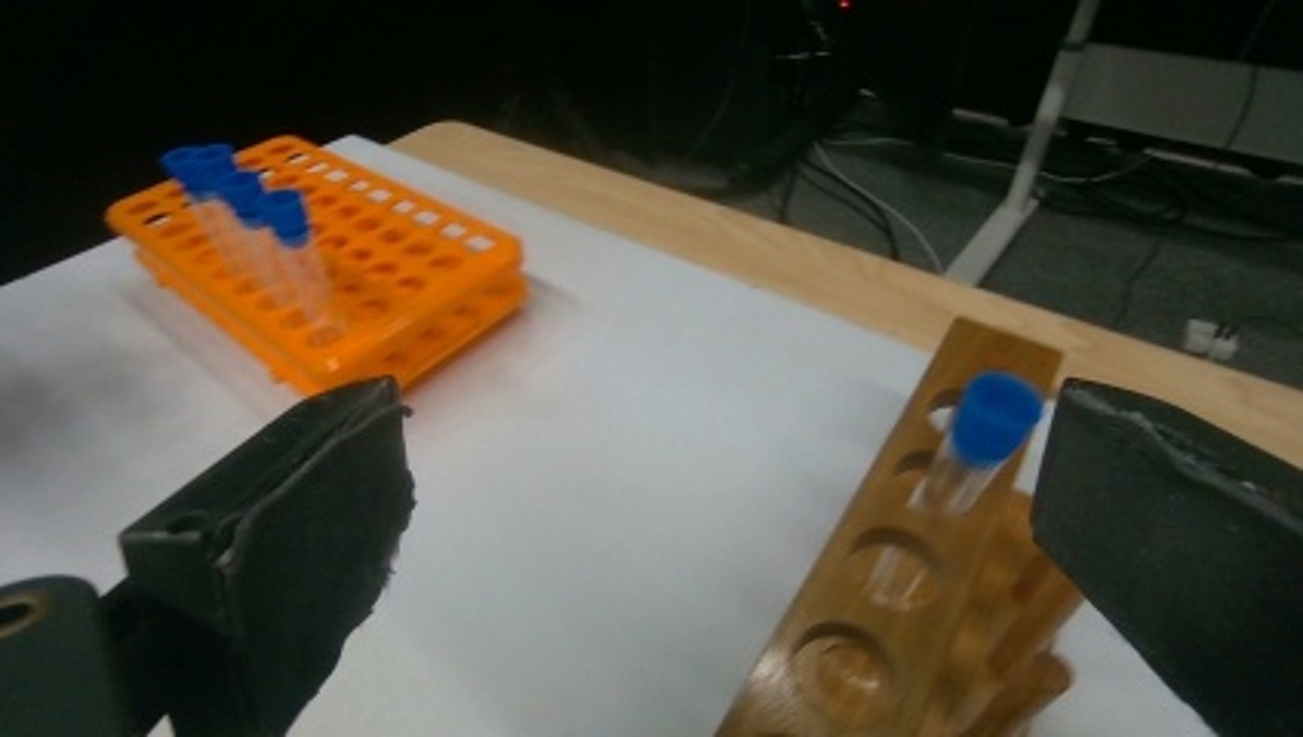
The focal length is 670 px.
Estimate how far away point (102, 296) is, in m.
0.41
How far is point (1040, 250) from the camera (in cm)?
145.3
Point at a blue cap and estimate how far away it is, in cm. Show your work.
Pixel: (997, 413)
Opposite edges: (972, 464), (1016, 377)
Apparent size = √((1016 - 972)² + (464 - 377)²) = 97 px
Real size ≈ 2.2 cm
Distance from the camera = focal length × real size / apparent size = 670 × 2.2 / 97 = 15.2 cm
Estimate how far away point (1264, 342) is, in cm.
121.9
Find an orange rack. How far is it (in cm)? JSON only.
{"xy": [422, 265], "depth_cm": 33.4}
